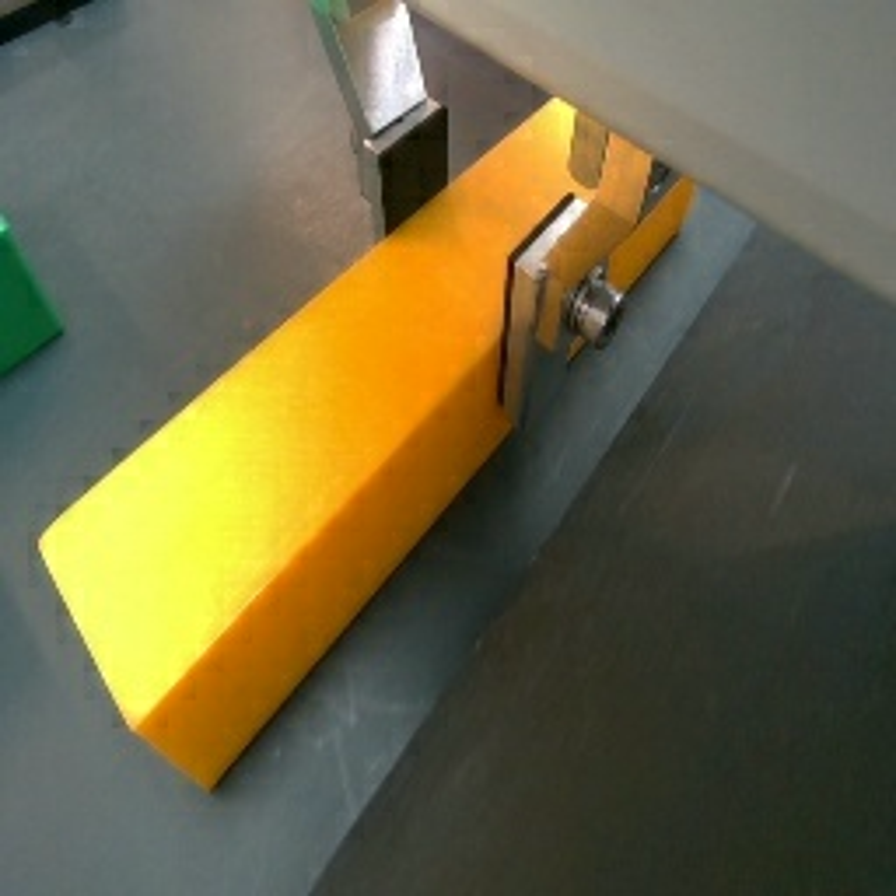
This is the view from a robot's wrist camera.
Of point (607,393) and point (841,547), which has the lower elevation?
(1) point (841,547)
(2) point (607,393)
2
